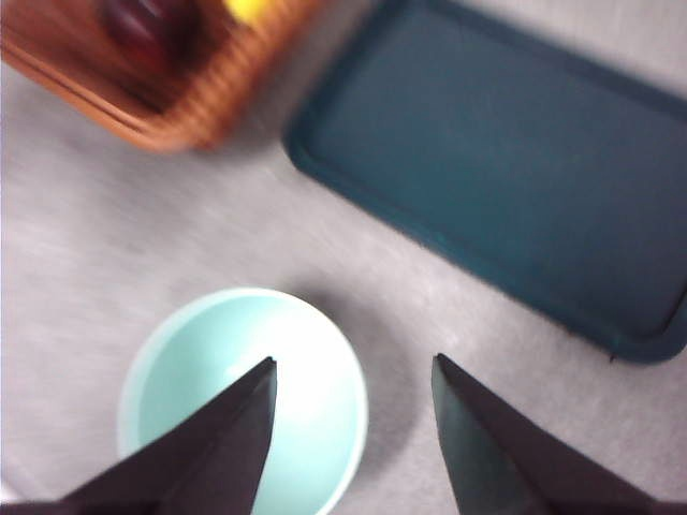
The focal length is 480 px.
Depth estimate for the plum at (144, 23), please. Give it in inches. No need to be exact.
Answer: 12 inches
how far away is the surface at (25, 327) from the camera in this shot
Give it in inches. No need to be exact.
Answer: 13 inches
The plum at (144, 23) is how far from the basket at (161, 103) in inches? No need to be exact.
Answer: 2 inches
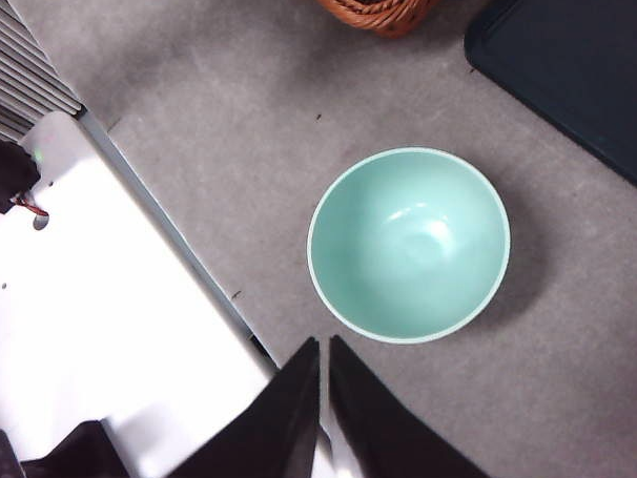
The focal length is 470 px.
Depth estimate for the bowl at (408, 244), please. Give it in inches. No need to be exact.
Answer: 13 inches
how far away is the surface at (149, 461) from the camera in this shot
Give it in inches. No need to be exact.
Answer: 14 inches
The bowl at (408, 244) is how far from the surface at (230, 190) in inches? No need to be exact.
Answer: 6 inches
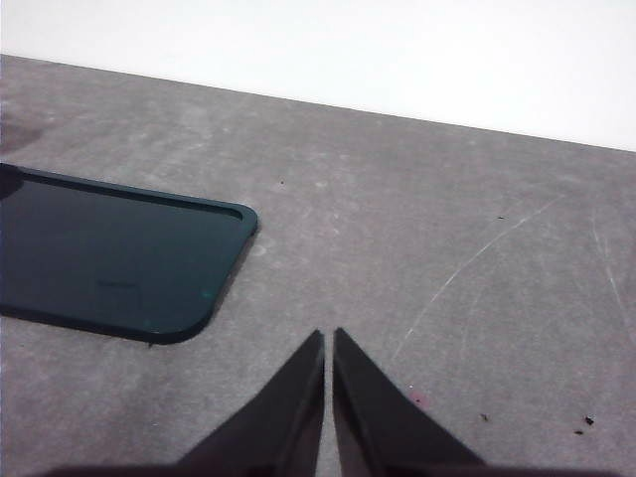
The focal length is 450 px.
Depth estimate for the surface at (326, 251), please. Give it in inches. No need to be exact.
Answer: 14 inches
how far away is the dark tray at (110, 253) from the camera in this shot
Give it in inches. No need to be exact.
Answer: 13 inches
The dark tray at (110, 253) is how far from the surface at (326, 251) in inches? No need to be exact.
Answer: 6 inches
